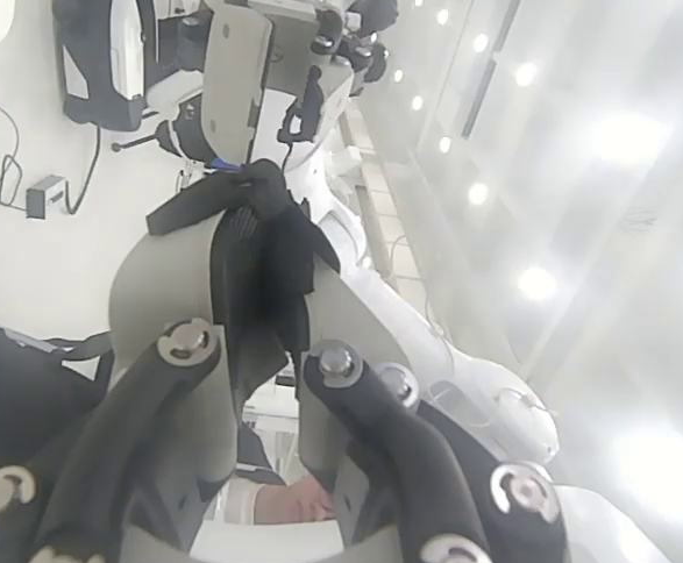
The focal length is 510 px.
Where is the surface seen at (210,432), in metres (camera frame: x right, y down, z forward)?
(-0.024, 0.026, 0.091)

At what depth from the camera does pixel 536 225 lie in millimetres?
5311

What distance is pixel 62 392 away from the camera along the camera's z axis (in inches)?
37.70

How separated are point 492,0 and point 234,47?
6.775 m

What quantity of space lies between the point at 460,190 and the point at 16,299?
5126mm

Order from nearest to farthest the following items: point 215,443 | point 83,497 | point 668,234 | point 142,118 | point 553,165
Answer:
point 83,497 < point 215,443 < point 142,118 < point 668,234 < point 553,165

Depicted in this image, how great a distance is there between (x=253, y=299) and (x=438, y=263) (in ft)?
20.356

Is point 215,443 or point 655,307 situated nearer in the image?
point 215,443

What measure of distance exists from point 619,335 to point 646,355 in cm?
25.0

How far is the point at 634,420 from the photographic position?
4455 mm

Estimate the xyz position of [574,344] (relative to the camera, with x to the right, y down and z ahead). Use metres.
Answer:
(1.974, 0.501, 4.937)

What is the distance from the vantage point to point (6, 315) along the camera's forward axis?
197.3 cm

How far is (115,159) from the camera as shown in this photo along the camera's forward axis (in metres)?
2.961

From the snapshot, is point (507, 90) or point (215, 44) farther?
point (507, 90)

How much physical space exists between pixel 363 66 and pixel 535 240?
541.8 centimetres

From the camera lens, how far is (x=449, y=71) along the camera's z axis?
21.447 feet

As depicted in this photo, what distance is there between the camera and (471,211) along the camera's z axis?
604.6 centimetres

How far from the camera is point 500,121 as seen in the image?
580.6 cm

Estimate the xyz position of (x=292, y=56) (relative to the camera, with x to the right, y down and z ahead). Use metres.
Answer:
(-0.025, -0.112, 0.242)

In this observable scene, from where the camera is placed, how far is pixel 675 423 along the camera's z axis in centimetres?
419.7

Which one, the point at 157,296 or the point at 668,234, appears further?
the point at 668,234

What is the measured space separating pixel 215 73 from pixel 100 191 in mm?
2959

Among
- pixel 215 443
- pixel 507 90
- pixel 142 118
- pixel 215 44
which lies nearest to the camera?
pixel 215 443
